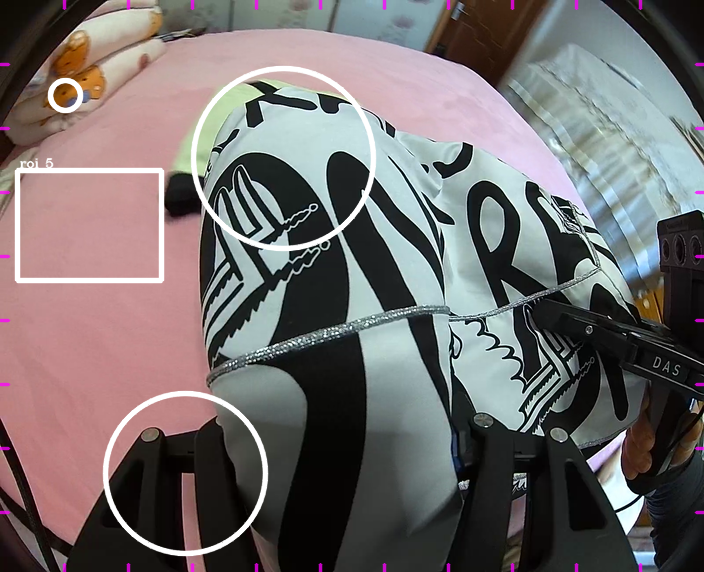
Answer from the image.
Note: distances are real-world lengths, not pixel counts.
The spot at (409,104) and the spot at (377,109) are 0.120 metres apart.
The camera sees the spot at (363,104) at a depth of 0.486 metres.
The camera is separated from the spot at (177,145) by 0.342 metres.
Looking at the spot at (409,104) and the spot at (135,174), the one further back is the spot at (409,104).
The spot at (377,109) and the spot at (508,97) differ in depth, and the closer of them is the spot at (377,109).
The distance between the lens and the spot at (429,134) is 0.485 metres.
